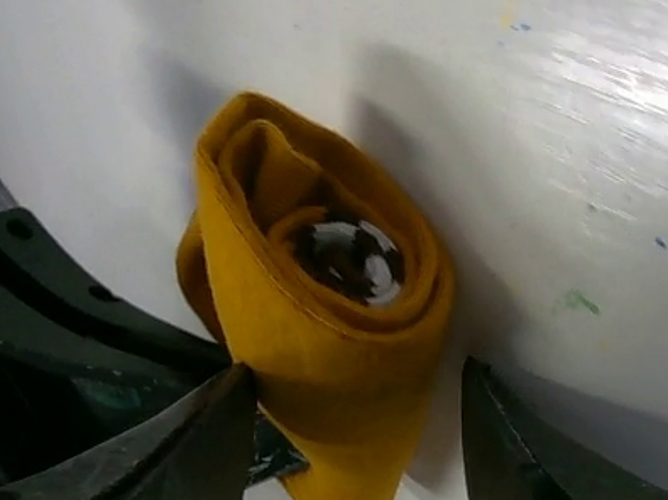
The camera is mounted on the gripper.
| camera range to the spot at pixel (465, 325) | 14.4 cm. |
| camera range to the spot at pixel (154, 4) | 22.4 cm. |
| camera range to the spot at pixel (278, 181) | 14.0 cm. |
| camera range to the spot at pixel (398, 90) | 13.9 cm. |
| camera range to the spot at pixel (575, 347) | 11.9 cm. |
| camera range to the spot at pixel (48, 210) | 49.4 cm. |
